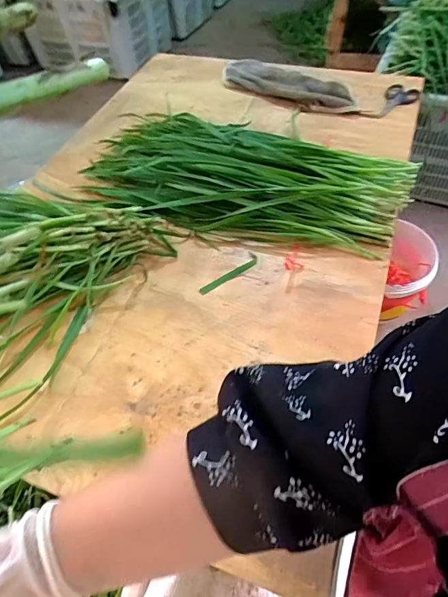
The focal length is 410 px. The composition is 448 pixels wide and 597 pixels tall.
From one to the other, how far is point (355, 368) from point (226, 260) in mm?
373

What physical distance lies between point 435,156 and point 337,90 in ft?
2.140

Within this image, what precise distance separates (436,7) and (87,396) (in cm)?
143.9

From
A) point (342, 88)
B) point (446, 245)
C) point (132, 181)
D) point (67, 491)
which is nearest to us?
point (67, 491)

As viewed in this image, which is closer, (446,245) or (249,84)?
(249,84)

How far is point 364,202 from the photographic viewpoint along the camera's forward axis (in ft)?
1.870

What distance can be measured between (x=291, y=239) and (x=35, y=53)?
7.379ft

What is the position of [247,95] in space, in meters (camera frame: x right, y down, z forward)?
(0.049, -0.420, 0.838)

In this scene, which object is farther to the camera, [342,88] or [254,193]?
[342,88]

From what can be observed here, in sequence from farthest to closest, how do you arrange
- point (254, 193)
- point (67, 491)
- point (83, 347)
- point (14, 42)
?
point (14, 42), point (254, 193), point (83, 347), point (67, 491)

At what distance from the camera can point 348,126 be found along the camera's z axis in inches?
30.32

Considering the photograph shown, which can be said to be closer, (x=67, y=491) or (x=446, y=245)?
(x=67, y=491)

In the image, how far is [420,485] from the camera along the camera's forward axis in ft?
0.567

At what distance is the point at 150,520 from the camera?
9.19 inches

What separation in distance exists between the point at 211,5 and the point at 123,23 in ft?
2.510

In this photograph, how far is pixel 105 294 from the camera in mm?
532

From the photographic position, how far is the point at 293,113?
2.615 feet

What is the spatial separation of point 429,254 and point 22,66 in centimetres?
230.2

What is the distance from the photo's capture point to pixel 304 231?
57.2 cm

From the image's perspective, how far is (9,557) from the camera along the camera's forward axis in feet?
0.746

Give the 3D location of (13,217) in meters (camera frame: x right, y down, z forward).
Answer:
(-0.282, -0.109, 0.545)

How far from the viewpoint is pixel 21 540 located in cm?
23.2

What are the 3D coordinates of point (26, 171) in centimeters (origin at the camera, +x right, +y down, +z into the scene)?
(-87.4, -56.3, 179.6)
